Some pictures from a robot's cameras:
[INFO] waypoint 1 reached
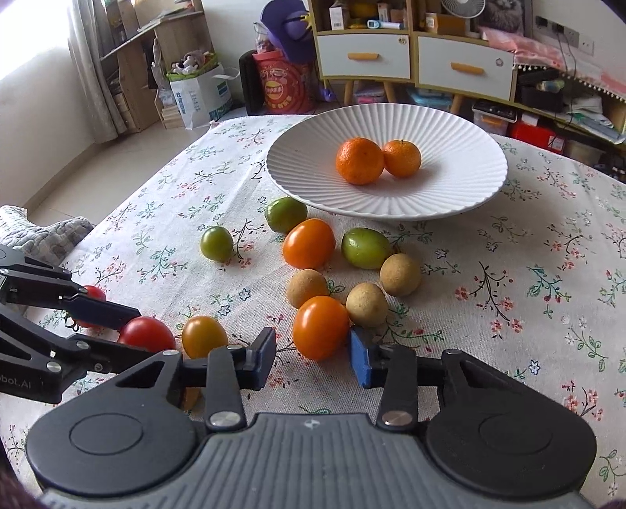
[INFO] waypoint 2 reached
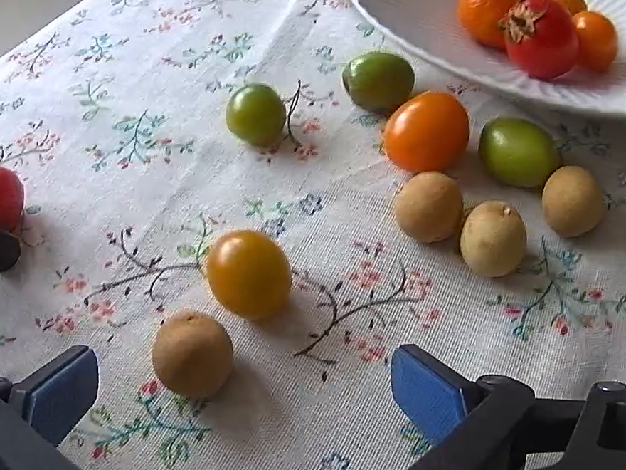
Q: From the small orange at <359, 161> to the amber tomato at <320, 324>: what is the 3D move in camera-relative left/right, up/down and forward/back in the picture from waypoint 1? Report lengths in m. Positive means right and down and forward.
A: -0.035, +0.113, -0.081
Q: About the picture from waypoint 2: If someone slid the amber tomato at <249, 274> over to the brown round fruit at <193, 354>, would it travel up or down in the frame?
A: down
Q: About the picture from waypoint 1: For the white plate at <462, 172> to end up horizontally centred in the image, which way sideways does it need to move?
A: left
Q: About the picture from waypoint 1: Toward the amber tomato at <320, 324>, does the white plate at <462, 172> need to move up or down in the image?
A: down
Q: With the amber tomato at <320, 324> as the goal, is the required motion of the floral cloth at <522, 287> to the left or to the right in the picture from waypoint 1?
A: left
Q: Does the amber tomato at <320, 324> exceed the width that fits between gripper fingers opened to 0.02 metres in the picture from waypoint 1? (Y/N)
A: Y
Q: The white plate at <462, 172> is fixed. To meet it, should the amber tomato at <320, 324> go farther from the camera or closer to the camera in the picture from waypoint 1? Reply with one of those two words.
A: farther
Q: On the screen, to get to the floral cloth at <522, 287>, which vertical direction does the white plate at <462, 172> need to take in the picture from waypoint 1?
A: down
